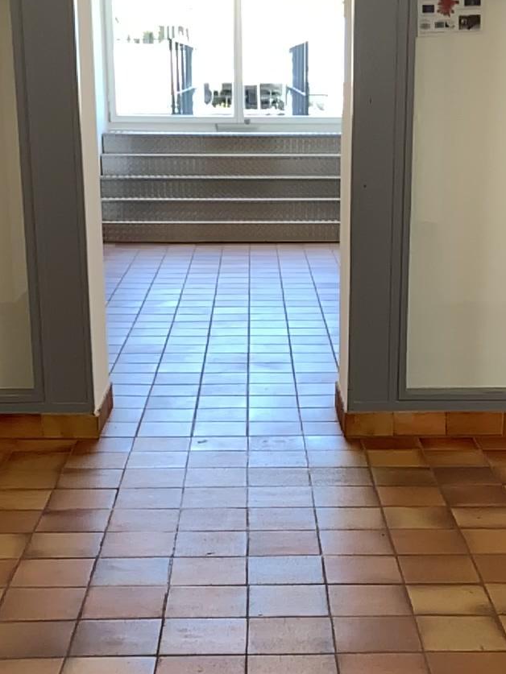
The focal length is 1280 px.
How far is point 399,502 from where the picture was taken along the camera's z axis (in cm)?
476

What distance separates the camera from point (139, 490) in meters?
4.93

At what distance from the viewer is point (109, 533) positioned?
14.7ft

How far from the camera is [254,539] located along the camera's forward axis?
4427 millimetres
